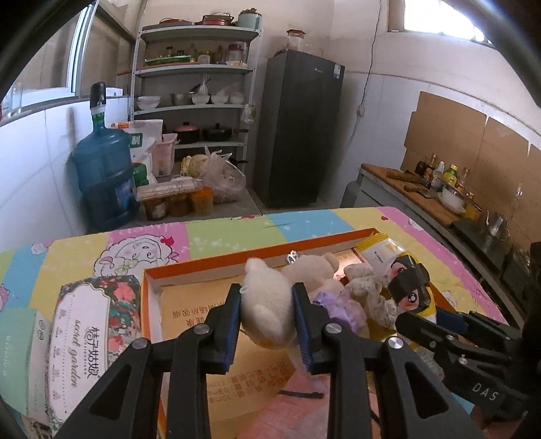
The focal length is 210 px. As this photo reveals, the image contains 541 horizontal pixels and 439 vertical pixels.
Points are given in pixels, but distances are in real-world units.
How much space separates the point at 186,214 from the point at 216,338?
0.808 metres

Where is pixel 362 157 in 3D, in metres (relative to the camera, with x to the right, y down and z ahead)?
(0.831, -0.686, 1.603)

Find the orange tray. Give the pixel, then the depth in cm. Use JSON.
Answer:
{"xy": [216, 263], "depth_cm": 19.7}

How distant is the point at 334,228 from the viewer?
1.079 ft

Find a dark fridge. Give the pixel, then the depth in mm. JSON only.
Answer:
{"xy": [298, 135], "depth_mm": 1593}

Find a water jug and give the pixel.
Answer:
[101,176]

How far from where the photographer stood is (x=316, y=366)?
0.065m

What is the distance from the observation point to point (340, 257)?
0.259 meters

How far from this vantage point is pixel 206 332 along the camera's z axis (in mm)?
74

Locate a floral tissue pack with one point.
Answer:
(88,331)

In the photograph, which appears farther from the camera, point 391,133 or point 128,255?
point 391,133

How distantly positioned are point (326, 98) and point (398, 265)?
1772 mm

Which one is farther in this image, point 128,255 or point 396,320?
point 128,255

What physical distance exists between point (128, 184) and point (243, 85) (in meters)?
1.520

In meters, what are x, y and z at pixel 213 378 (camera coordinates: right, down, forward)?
(-0.042, 0.109, 0.127)

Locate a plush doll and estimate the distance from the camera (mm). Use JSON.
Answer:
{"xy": [271, 304], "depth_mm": 99}

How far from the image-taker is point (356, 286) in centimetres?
17.4

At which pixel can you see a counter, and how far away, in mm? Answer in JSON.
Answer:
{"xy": [423, 196], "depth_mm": 792}

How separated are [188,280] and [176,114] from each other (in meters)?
1.891

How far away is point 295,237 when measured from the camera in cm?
29.4

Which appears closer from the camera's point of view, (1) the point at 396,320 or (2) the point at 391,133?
(1) the point at 396,320

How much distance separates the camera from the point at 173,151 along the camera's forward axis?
112.4 cm

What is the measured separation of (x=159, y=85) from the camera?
1.306 m
